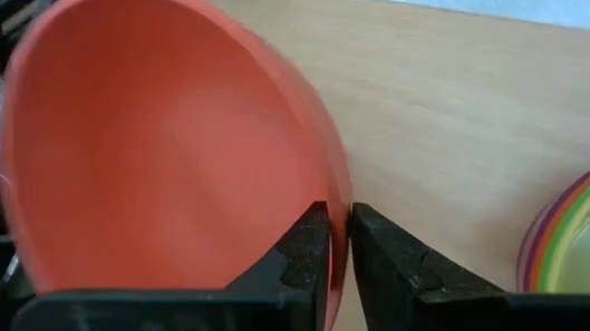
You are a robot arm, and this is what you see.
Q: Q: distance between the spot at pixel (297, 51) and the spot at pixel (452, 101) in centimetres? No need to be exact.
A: 9 centimetres
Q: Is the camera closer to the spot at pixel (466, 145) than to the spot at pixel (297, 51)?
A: yes
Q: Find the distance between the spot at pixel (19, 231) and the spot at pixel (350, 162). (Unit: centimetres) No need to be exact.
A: 15 centimetres
